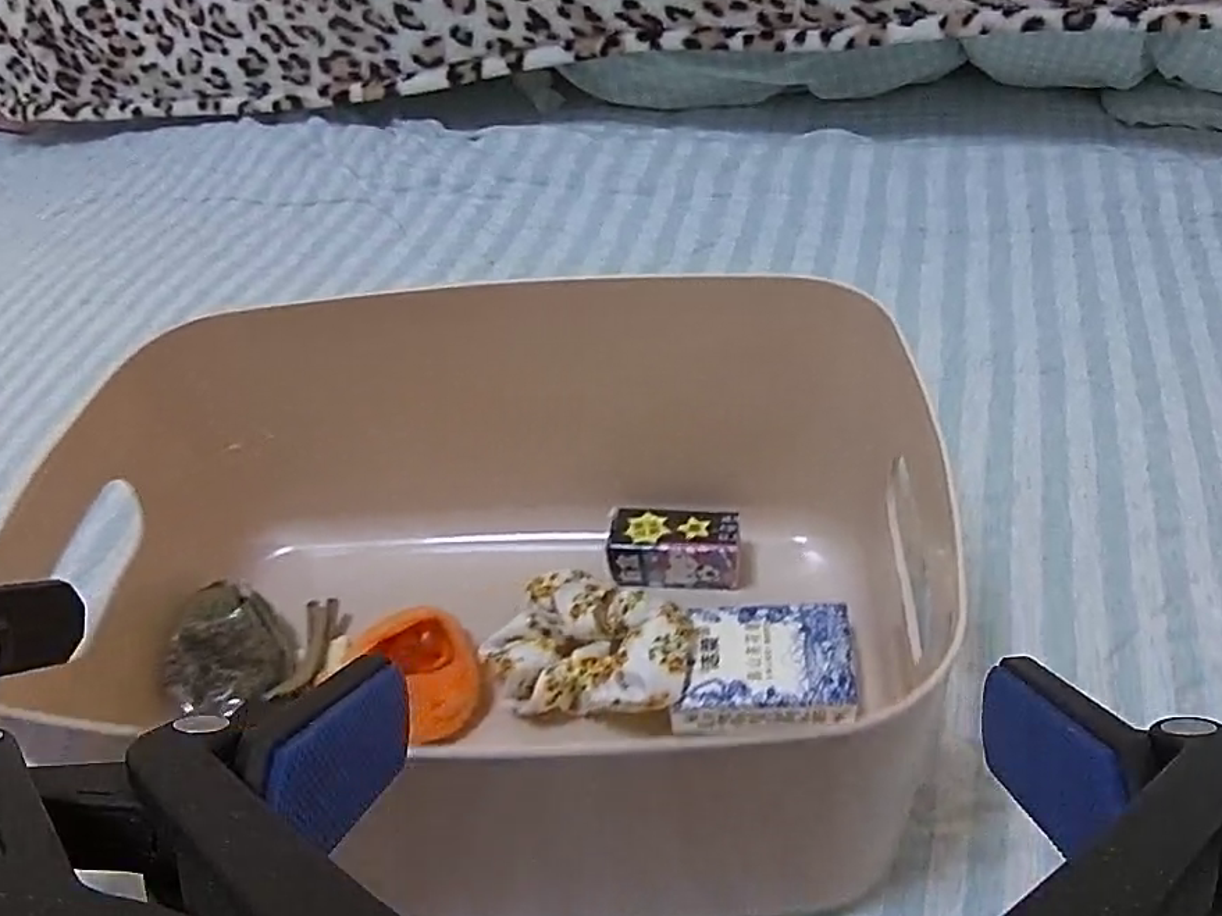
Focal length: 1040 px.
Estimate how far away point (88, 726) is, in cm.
19.9
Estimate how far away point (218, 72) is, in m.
0.74
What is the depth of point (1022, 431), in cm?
45.1
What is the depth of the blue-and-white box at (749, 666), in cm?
34.7
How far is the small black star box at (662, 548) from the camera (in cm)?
38.9
